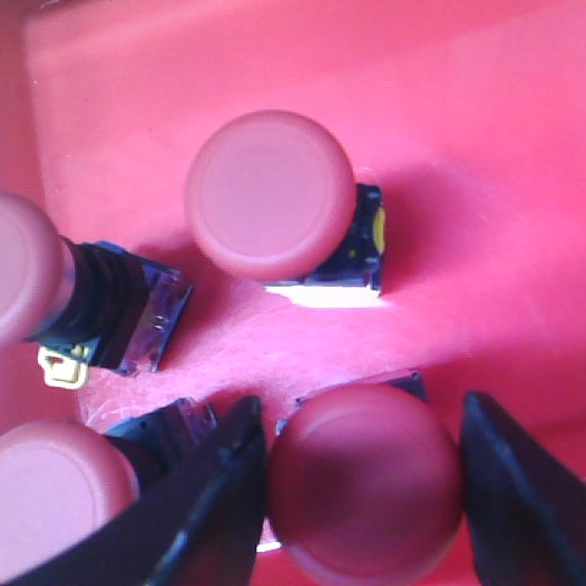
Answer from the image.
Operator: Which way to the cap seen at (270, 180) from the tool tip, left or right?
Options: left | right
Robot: left
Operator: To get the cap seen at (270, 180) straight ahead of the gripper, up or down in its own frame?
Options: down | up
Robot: up
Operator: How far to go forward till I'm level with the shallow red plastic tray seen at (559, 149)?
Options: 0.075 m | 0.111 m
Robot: 0.111 m
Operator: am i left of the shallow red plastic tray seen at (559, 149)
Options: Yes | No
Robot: Yes
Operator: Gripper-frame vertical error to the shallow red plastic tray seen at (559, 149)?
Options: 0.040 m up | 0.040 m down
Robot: 0.040 m up
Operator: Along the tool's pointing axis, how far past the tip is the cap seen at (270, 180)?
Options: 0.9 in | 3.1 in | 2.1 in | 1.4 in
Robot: 1.4 in
